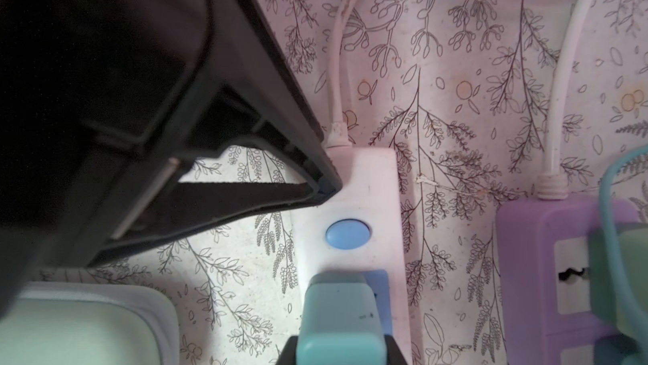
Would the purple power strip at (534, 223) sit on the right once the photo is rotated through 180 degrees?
no
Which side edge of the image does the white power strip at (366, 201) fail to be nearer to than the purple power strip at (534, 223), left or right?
right
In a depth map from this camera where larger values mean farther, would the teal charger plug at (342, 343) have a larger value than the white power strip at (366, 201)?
no
